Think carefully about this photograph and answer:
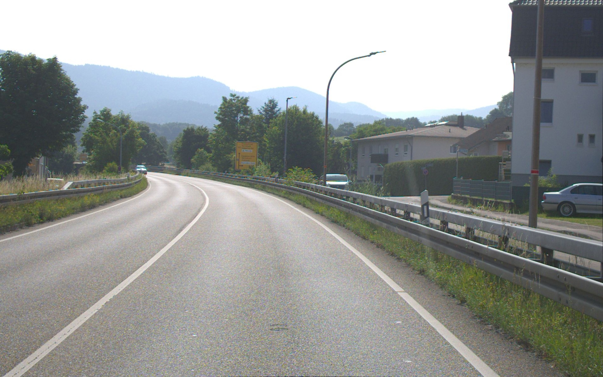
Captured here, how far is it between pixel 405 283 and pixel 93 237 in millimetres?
11221

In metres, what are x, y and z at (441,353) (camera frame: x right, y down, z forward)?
(1.21, 1.44, 9.22)

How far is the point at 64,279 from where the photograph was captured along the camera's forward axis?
15105 millimetres

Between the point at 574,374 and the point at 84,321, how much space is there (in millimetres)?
5161

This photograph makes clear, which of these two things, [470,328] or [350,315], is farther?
[350,315]

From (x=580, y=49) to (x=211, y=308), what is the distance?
4653 cm

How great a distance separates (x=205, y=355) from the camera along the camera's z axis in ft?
29.5

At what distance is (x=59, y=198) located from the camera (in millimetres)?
33544

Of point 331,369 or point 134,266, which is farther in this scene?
point 134,266

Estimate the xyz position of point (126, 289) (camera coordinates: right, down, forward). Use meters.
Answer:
(-2.21, 1.33, 13.73)

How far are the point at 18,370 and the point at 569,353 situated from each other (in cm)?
419

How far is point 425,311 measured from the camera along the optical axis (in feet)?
39.0

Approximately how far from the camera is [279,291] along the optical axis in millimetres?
13754

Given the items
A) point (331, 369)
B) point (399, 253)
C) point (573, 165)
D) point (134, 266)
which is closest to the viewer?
point (331, 369)

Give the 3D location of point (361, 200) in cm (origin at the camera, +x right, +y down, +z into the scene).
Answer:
(178, 45, 3061)

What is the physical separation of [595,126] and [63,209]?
106 ft

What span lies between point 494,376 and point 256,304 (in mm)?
4586

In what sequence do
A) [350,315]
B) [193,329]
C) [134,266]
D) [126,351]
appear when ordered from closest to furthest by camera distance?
[126,351]
[193,329]
[350,315]
[134,266]

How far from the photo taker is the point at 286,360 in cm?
881

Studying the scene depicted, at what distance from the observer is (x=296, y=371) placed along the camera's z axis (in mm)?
8383

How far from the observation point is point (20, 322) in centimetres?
1090

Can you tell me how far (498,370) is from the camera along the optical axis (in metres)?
8.33
